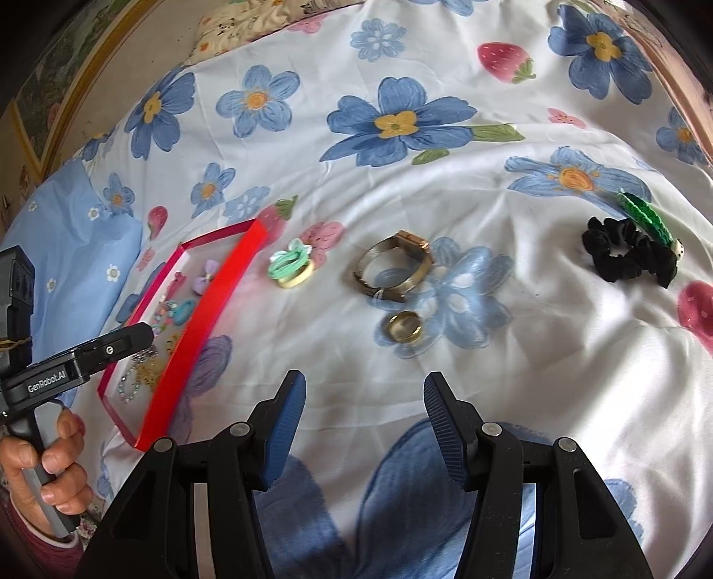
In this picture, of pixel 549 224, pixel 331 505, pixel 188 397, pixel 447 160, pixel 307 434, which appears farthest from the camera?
pixel 447 160

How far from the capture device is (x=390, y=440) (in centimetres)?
13.0

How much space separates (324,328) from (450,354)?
9.6cm

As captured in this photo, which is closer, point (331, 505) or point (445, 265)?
point (331, 505)

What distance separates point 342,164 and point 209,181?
0.348 metres

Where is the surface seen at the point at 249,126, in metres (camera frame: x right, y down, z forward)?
(-0.231, -0.371, 0.445)

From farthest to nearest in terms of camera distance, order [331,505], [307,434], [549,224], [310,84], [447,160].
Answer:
1. [310,84]
2. [447,160]
3. [549,224]
4. [307,434]
5. [331,505]

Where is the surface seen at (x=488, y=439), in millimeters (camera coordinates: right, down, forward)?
(38, 40, 69)

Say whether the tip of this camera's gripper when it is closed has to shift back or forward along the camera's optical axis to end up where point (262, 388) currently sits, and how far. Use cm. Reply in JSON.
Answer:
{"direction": "forward", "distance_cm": 5.5}

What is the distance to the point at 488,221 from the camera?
205 mm

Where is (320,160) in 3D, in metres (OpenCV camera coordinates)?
(-0.074, -0.260, 0.439)

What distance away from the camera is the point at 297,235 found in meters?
0.322

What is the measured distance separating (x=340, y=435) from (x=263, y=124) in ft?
1.858

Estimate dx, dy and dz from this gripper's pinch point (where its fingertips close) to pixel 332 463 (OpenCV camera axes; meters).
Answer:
(-0.017, 0.049, 0.000)

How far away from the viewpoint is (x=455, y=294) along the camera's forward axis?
0.597ft

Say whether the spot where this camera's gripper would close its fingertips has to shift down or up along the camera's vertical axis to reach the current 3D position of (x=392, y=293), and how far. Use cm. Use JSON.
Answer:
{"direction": "up", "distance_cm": 4.5}

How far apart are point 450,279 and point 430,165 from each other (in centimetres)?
18.1

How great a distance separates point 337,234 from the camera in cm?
28.1

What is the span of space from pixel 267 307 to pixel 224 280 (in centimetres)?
6.2

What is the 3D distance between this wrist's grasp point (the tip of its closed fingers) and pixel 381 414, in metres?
0.029

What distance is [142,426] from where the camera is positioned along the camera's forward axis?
0.164 metres

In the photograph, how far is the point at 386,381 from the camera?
0.517 ft

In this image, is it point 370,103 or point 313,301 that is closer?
point 313,301

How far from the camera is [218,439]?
67 mm

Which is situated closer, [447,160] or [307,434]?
[307,434]

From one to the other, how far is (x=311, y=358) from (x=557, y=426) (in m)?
0.160

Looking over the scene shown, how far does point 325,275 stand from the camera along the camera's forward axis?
0.821 ft
